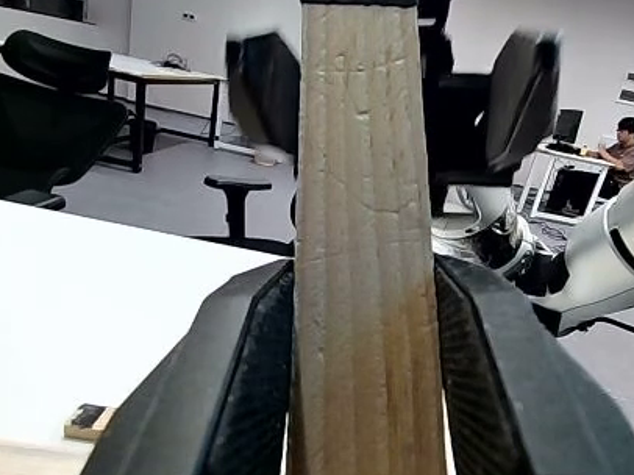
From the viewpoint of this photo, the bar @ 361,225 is 0.09 m away.
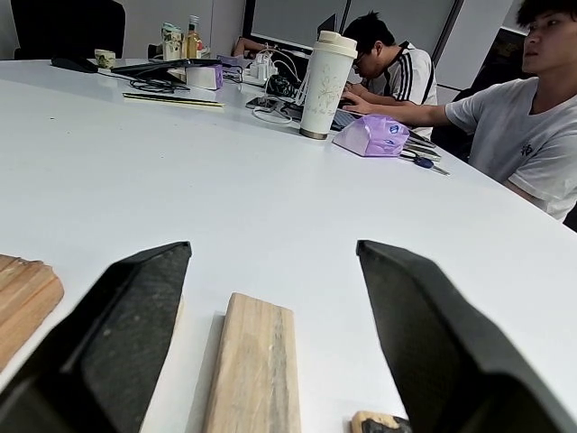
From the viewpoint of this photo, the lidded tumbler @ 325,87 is 0.52 m away.
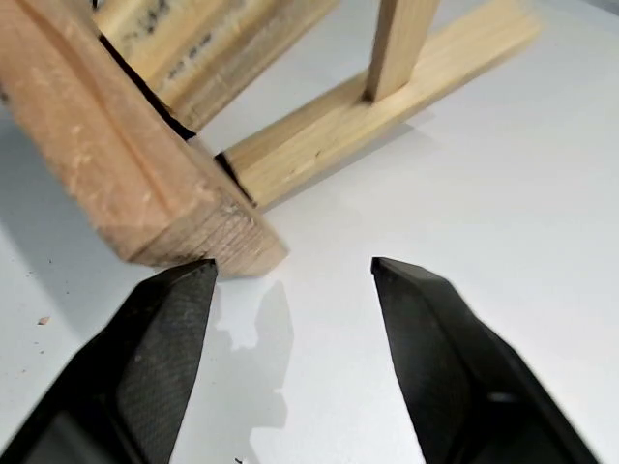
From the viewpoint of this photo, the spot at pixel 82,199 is 0.08 m away.
